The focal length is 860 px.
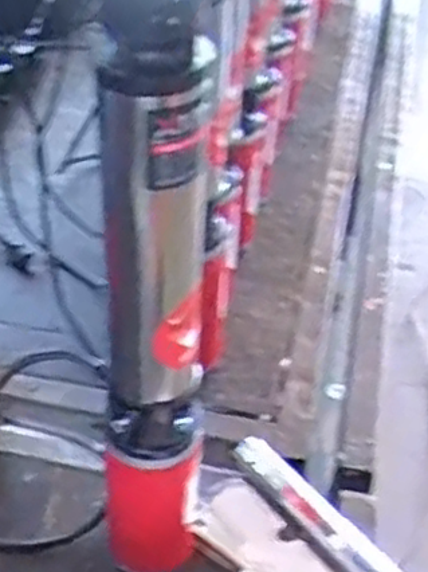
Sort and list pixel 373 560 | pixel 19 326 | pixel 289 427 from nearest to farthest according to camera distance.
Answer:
pixel 373 560
pixel 289 427
pixel 19 326

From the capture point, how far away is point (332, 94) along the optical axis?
1.464 meters

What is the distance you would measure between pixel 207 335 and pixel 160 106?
0.507 meters

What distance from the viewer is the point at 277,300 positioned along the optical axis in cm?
109.6

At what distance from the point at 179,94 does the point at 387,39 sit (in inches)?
52.55

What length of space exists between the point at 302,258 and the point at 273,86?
0.228 meters

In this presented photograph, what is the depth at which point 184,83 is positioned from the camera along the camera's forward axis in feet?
1.533

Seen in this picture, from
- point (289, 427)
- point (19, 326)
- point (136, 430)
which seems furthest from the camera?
point (19, 326)

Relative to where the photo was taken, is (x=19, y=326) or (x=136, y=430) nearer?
(x=136, y=430)

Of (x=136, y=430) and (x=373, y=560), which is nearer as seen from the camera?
(x=136, y=430)

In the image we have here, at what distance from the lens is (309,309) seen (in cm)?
104.5

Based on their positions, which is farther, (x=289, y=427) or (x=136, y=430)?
(x=289, y=427)

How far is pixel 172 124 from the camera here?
466 mm

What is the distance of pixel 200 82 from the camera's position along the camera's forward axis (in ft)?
1.546

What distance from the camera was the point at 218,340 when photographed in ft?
3.154

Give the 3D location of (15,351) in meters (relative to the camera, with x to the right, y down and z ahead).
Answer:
(-0.230, 0.075, 0.983)

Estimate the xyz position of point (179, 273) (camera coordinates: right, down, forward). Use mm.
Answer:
(-22, -7, 542)

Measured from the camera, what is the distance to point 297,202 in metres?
1.248

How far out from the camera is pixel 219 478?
2.705ft

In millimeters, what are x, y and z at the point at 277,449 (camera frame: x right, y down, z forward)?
(63, 163, 861)

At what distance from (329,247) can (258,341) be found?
0.204 meters

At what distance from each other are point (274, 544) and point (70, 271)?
19.05 inches

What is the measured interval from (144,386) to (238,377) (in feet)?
1.177
